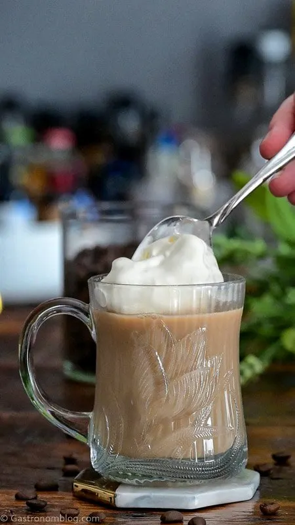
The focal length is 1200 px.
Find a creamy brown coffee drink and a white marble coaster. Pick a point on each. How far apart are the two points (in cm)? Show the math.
Creamy brown coffee drink: pixel (168, 360), depth ~ 59.9 cm
White marble coaster: pixel (189, 494), depth ~ 58.6 cm
Offset in the image plane ~ 6.5 cm
Depth offset = 59.9 - 58.6 = 1.3 cm
Distance = sqrt(offset in the image plane**2 + depth offset**2) = sqrt(6.5**2 + 1.3**2) = 6.6 cm
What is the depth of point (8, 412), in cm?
77.5
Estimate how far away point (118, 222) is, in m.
0.875
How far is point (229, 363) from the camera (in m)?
0.617
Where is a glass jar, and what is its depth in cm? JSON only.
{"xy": [97, 258], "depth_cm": 86.0}
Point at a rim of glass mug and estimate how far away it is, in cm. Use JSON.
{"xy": [200, 285], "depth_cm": 59.2}
